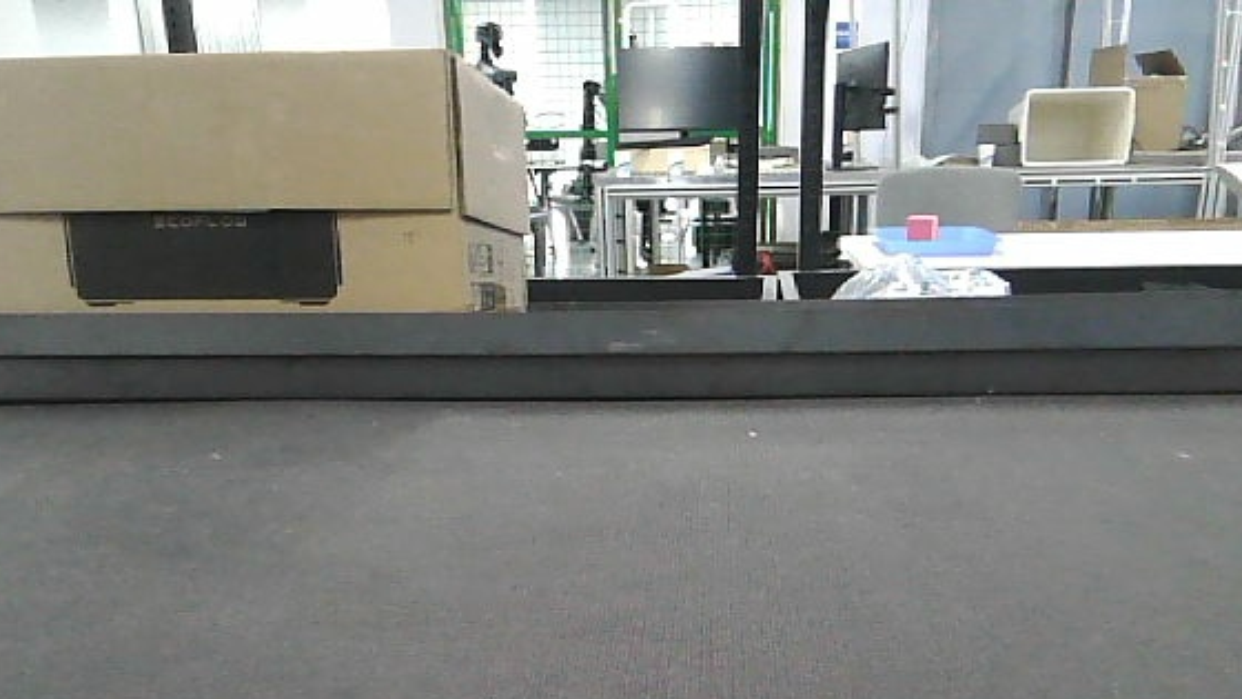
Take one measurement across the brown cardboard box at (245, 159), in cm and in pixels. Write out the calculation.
Physical size ≈ 20.7 cm
Endpoints: (245, 57), (246, 310)
Apparent size = sqrt((246 - 245)^2 + (310 - 57)^2) = 253 px
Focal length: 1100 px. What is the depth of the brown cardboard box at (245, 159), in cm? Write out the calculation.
Distance from the camera = focal length * physical size / apparent size = 1100 * 20.7 / 253 = 90.0 cm
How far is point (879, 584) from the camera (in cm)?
57.0
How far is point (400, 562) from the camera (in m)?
0.62
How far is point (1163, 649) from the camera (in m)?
0.50
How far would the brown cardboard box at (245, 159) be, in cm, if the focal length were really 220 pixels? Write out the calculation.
Distance from the camera = focal length * physical size / apparent size = 220 * 20.7 / 253 = 18.0 cm
